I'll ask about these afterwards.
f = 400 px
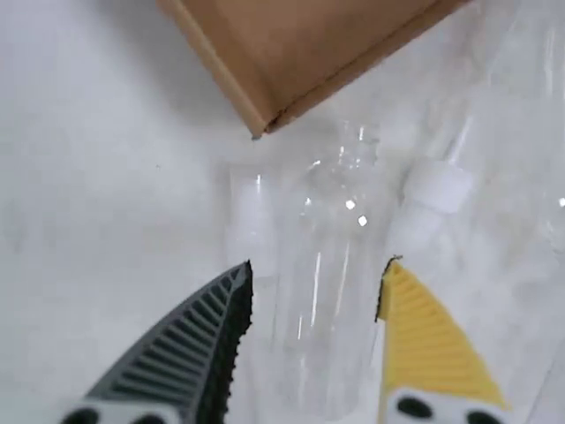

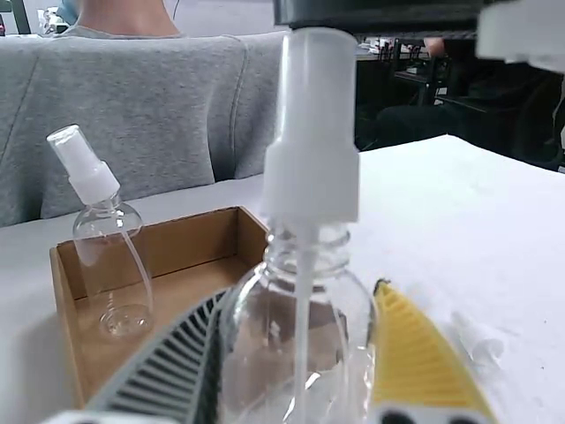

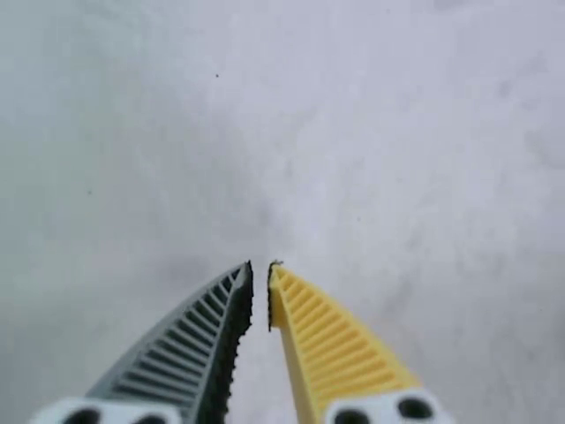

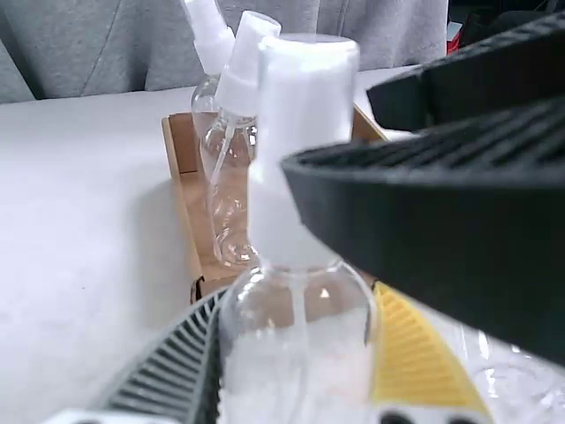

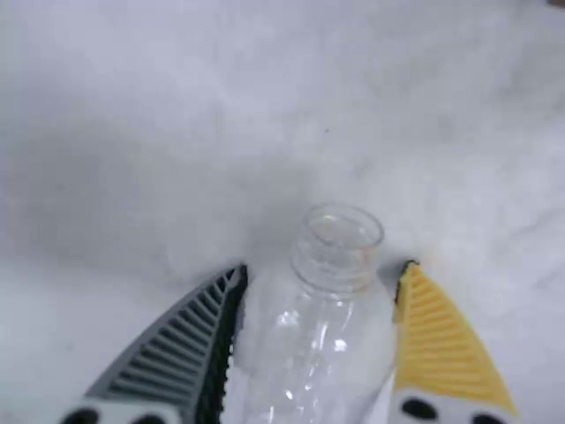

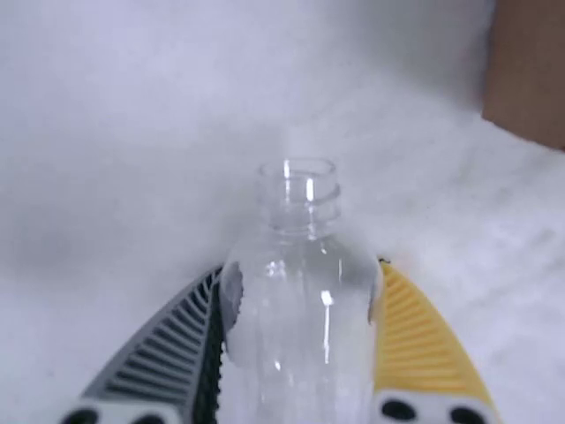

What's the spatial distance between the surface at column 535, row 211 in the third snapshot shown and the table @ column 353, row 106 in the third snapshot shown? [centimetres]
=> 8 cm
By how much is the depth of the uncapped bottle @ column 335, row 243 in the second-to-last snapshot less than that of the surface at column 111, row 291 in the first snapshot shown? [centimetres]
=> 8 cm
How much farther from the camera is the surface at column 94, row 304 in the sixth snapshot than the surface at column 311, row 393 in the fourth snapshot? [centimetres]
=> 3 cm
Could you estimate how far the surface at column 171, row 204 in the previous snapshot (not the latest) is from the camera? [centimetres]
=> 11 cm
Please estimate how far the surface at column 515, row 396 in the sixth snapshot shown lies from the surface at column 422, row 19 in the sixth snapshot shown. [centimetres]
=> 13 cm
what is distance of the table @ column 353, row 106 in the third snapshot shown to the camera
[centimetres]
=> 15 cm
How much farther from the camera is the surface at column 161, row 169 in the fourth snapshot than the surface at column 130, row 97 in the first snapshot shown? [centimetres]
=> 15 cm
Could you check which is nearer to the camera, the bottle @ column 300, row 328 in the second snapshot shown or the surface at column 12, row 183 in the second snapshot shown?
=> the bottle @ column 300, row 328 in the second snapshot shown
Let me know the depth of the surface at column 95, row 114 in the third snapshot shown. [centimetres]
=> 15 cm
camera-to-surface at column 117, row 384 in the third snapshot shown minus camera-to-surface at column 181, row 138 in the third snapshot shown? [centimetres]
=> -7 cm
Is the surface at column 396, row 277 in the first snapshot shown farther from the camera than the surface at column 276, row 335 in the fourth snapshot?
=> yes
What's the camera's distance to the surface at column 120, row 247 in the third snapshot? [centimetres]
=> 15 cm
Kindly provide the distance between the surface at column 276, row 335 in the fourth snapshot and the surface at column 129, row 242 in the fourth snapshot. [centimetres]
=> 20 cm
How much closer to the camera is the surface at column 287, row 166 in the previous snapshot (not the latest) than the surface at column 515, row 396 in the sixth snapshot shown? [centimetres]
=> 4 cm
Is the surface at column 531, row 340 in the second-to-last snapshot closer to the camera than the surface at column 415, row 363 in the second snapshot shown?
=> no
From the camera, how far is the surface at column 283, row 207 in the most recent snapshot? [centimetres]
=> 13 cm
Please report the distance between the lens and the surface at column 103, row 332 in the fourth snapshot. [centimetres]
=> 22 cm
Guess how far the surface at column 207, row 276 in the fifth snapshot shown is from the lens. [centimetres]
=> 12 cm
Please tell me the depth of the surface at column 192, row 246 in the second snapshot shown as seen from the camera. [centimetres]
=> 39 cm
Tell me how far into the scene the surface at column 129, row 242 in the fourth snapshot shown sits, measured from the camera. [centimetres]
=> 26 cm
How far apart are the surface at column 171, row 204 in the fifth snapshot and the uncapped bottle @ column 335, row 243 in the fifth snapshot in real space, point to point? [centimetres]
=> 5 cm
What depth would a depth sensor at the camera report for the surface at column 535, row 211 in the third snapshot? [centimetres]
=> 15 cm
